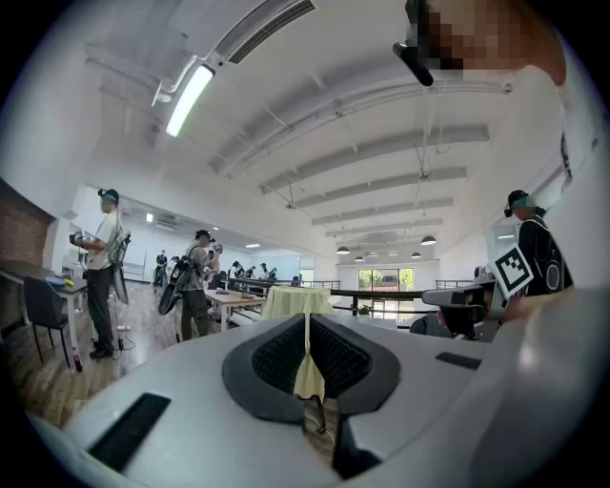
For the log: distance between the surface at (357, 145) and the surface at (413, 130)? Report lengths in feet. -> 3.6 ft.
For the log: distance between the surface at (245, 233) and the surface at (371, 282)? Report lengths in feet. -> 17.9 ft.
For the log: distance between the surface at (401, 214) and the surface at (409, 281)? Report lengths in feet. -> 9.9 ft.
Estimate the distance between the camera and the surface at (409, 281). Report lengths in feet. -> 18.1 ft.
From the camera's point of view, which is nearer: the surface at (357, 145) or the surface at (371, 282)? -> The surface at (357, 145).
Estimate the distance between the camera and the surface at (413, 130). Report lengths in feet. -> 6.0 ft.
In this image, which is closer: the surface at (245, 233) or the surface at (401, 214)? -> The surface at (245, 233).
